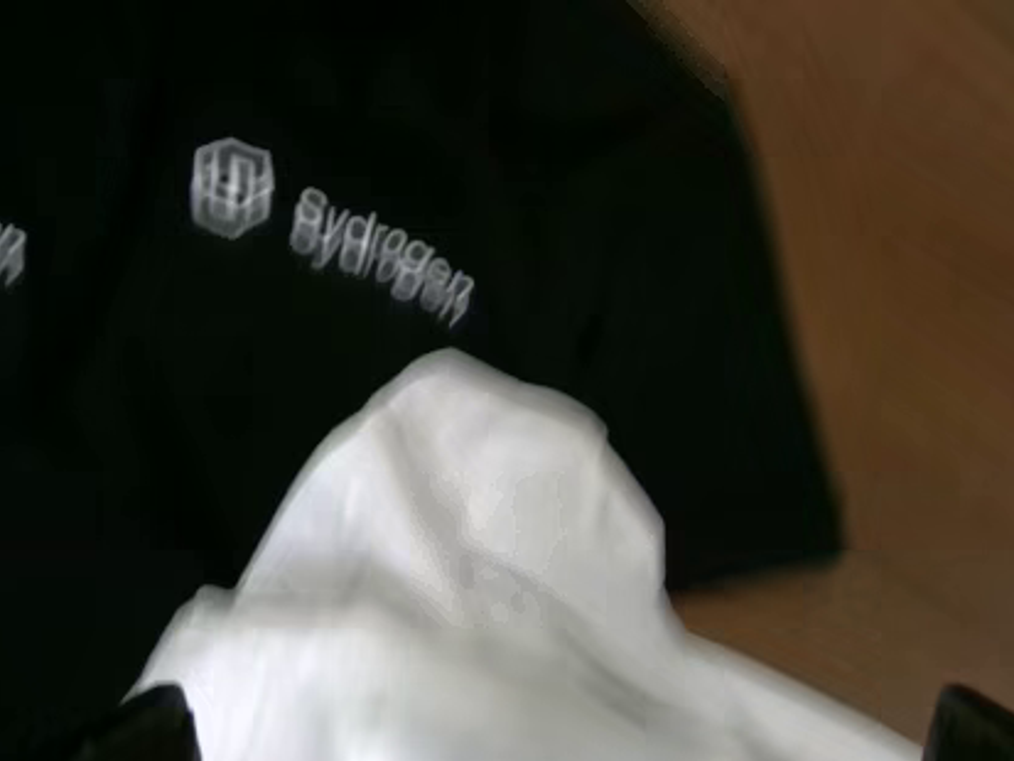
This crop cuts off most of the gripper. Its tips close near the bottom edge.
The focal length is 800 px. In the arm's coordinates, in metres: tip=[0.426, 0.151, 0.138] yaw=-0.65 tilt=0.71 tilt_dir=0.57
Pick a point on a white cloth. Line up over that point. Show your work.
White cloth: at (477, 722)
Where the gripper would land: (421, 657)
Offset right in the image: about 0.017 m
Offset up in the image: about -0.019 m
Image right, in the arm's axes = (cos(yaw), sin(yaw)) = (cos(-0.65), sin(-0.65)) = (0.796, -0.605)
Image up, in the arm's axes = (-sin(yaw), cos(yaw)) = (0.605, 0.796)
Move = offset right * image right + offset up * image up = 0.017 * (0.796, -0.605) + (-0.019) * (0.605, 0.796) = (0.002, -0.025) m
Goal = tip + move = (0.426, 0.151) + (0.002, -0.025) = (0.428, 0.126) m
Length of the move = sqrt(0.002^2 + (-0.025)^2) = 0.025 m
Lined up to begin with (within 0.02 m)? 0.025 >= 0.02, so no
